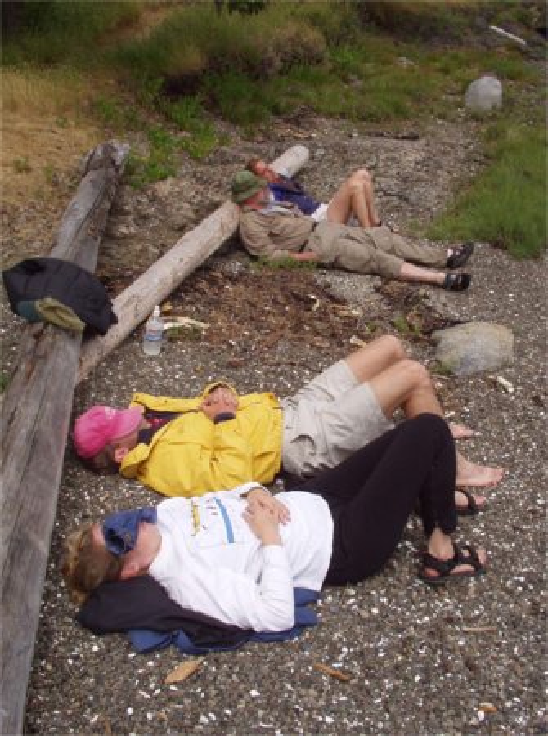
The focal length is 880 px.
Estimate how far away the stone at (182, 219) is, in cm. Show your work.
Edges: (182, 202), (182, 231)
Real size ≈ 29.1 cm
Size in pixels = 231 − 202 = 29 px
Distance = focal length × real size ÷ size in pixels = 880 × 29.1 ÷ 29 = 883.0 cm
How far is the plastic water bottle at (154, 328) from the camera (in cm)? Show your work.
Edges: (157, 305), (150, 356)
Real size ≈ 35.7 cm
Size in pixels = √((157 − 150)² + (356 − 305)²) = 51 px
Distance = focal length × real size ÷ size in pixels = 880 × 35.7 ÷ 51 = 616.0 cm
